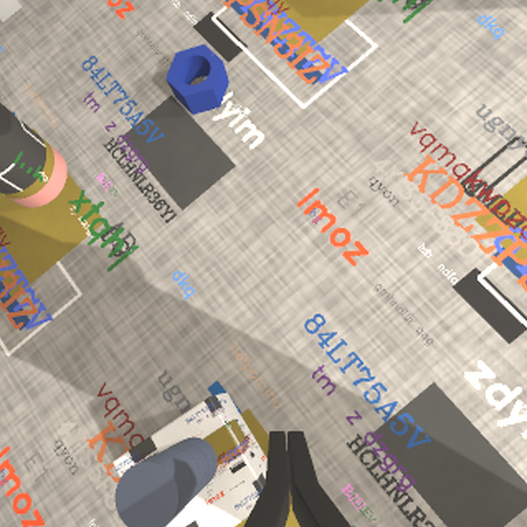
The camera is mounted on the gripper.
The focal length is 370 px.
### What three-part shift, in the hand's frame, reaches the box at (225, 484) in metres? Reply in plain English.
0.028 m left, 0.063 m down and 0.043 m forward in the hand's frame.

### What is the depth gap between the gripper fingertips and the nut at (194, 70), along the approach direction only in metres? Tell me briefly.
Around 0.224 m forward.

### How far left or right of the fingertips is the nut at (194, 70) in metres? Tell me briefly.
Approximately 0.059 m left.

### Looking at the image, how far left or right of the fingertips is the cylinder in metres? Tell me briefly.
0.048 m left or so.

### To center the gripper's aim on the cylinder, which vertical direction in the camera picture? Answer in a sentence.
It's down.

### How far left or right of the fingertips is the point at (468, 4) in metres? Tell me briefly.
Looks like 0.145 m right.

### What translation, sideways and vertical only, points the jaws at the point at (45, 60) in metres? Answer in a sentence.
I'd say 0.193 m left and 0.184 m up.

